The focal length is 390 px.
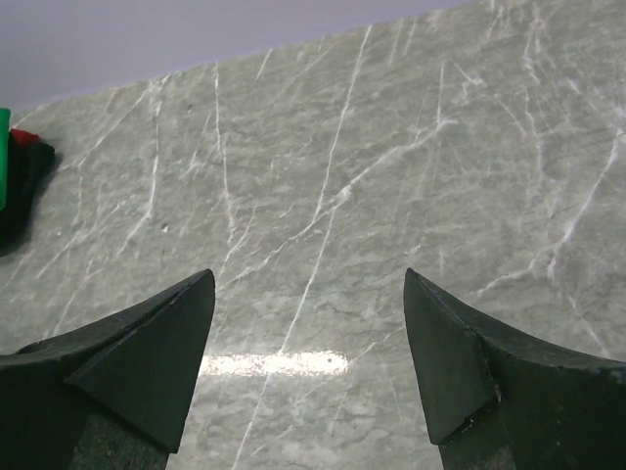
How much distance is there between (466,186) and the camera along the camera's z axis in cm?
40.0

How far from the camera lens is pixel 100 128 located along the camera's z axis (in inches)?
23.93

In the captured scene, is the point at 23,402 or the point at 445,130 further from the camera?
the point at 445,130

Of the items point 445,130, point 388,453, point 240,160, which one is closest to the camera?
point 388,453

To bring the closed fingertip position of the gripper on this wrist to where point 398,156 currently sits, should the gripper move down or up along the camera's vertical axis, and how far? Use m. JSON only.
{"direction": "up", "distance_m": 0.106}

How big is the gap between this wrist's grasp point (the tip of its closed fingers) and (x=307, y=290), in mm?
253

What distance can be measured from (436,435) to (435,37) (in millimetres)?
514

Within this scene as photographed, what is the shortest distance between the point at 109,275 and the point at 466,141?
0.454 metres

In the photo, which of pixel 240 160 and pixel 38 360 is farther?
pixel 240 160

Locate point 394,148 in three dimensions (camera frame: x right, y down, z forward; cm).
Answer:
(8.5, -9.7, 44.3)

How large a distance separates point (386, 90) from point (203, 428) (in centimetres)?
43.1

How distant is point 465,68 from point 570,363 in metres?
0.480

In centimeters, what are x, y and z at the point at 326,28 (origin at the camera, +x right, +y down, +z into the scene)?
(0.8, -29.4, 55.1)

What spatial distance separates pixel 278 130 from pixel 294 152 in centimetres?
4.6

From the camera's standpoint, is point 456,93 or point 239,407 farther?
point 456,93

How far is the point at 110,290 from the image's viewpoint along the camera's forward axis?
18.40 inches

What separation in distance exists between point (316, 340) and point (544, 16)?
1.548ft

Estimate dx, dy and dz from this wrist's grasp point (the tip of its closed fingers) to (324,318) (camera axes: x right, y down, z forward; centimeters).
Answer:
(0.9, 6.6, 23.2)

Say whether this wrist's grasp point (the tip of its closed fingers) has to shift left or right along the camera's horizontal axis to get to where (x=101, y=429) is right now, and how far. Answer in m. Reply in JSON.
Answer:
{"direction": "left", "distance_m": 0.038}

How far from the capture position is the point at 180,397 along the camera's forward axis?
0.378ft

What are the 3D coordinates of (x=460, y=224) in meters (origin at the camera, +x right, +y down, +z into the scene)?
(0.140, -0.008, 0.384)

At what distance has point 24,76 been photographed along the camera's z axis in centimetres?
63.8

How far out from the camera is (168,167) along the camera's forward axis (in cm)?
52.9

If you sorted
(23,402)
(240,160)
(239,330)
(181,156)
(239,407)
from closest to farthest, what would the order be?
(23,402) → (239,407) → (239,330) → (240,160) → (181,156)

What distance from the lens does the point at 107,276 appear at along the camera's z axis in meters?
0.478

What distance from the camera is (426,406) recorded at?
11.6 centimetres

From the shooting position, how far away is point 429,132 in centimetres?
43.9
